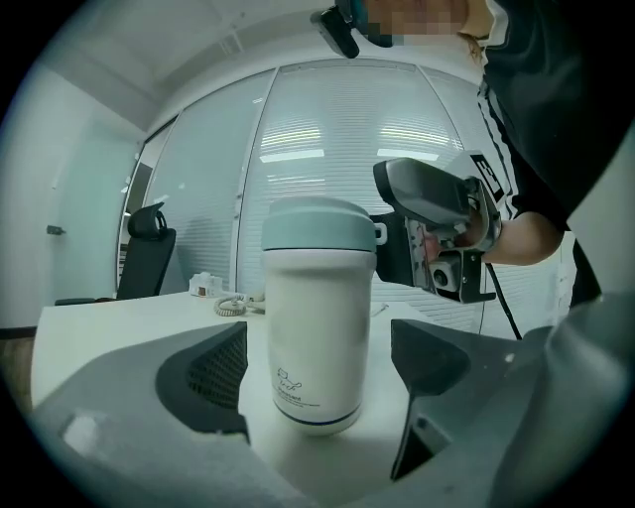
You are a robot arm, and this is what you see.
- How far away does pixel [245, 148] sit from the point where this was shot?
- Somewhere near 64.0 cm.
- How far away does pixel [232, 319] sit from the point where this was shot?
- Somewhere near 28.7 cm.
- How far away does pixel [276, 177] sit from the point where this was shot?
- Somewhere near 61.4 cm.
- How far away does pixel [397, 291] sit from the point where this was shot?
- Somewhere near 52.3 cm.
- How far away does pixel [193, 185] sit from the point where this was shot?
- Somewhere near 68.0 cm.
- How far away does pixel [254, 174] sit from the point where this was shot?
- Somewhere near 62.8 cm.
